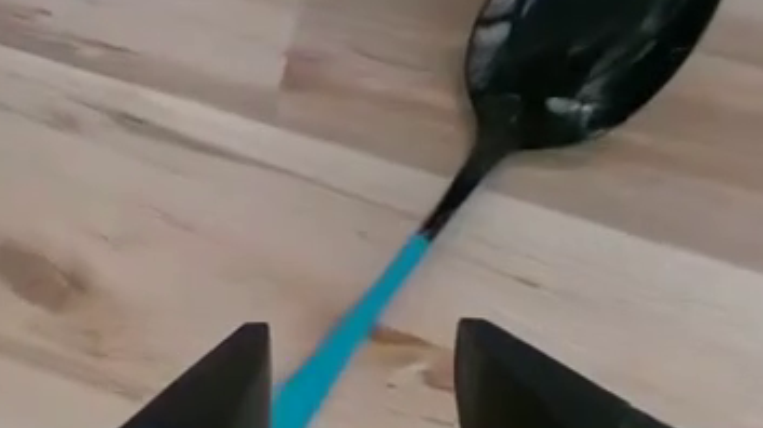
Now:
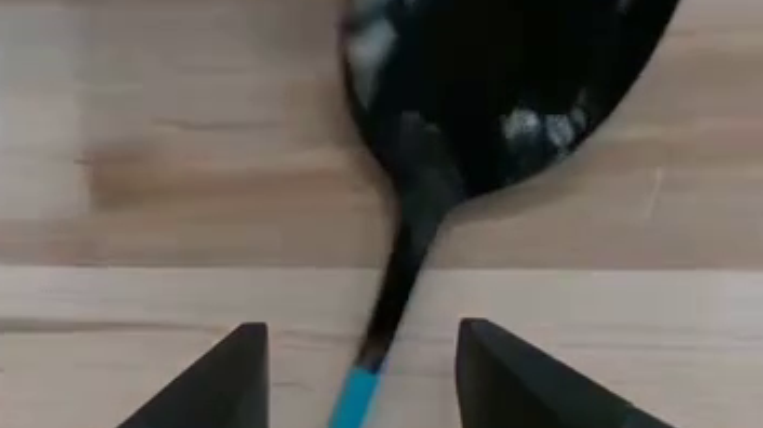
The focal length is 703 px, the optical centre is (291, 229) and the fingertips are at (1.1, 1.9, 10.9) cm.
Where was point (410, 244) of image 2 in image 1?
[475, 169]
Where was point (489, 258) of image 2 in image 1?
[523, 193]
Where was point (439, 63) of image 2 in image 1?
[532, 58]
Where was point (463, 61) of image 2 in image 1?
[546, 61]
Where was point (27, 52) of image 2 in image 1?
out of view
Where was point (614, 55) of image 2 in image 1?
[640, 82]
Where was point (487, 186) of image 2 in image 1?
[534, 145]
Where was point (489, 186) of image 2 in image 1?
[536, 145]
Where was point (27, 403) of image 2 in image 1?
[191, 200]
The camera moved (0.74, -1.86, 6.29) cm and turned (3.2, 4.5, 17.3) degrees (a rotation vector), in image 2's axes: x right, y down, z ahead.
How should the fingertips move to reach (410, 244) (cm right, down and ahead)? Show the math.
In image 1: (475, 169)
Lens distortion: small
With the camera's turn undone = (475, 169) rotated by (-3.2, -4.5, -17.3) degrees = (397, 166)
Parallax in y = 166 − 244 = -78 px
Pixels from centre = 166 − 229 = -63 px
Depth = (focal length × move down − pixels from centre × move ahead) / parallax = (703 × (-1.86) − (-63) × 6.29) / (-78) = (-1307.58 − (-396.27)) / (-78) = -911.31 / (-78) = 11.7 cm
Right of the camera = (x − centre x) × depth / focal length = (410 − 291) × 11.7 / 703 = 2.0 cm
Down from the camera = (y − centre y) × depth / focal length = (244 − 229) × 11.7 / 703 = 0.2 cm
Offset = (right, down, depth) − fingertips = (2.0, 0.2, 11.7) − (1.1, 1.9, 10.9) = (0.9, -1.7, 0.8) cm
Would closing now pinch that exact spot? maybe
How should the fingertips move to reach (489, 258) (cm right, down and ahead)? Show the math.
In image 1: (523, 193)
Lens distortion: small
With the camera's turn undone = (523, 193) rotated by (-3.2, -4.5, -17.3) degrees = (449, 175)
Parallax in y = 175 − 258 = -83 px
Pixels from centre = 175 − 229 = -54 px
Depth = (focal length × move down − pixels from centre × move ahead) / parallax = (703 × (-1.86) − (-54) × 6.29) / (-83) = (-1307.58 − (-339.66)) / (-83) = -967.92 / (-83) = 11.7 cm
Right of the camera = (x − centre x) × depth / focal length = (489 − 291) × 11.7 / 703 = 3.3 cm
Down from the camera = (y − centre y) × depth / focal length = (258 − 229) × 11.7 / 703 = 0.5 cm
Offset = (right, down, depth) − fingertips = (3.3, 0.5, 11.7) − (1.1, 1.9, 10.9) = (2.2, -1.4, 0.8) cm
Would closing now pinch that exact spot? maybe
